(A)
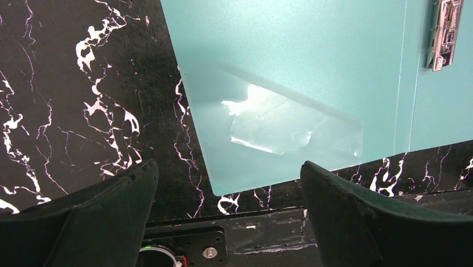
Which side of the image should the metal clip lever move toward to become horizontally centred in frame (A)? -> Left
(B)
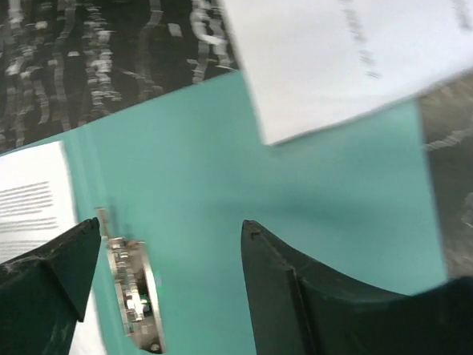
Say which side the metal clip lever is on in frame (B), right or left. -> Left
